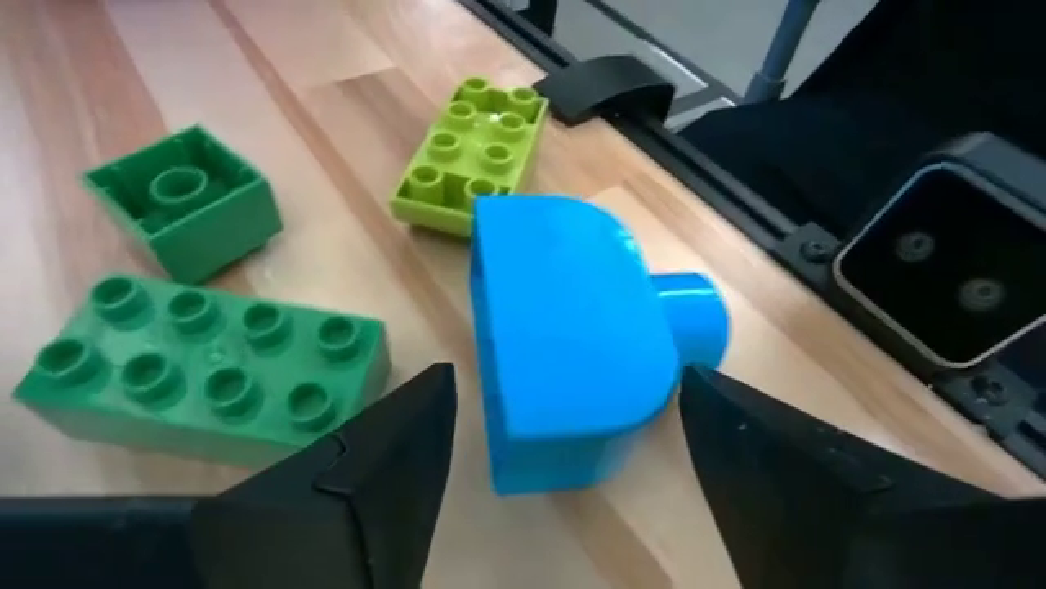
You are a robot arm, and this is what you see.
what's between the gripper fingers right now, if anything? a blue rounded toy brick
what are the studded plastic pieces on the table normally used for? They're toy building bricks that click together to make models.
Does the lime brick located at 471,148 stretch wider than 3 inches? No
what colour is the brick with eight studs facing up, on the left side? green
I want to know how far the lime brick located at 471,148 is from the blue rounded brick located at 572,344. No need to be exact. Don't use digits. Three inches
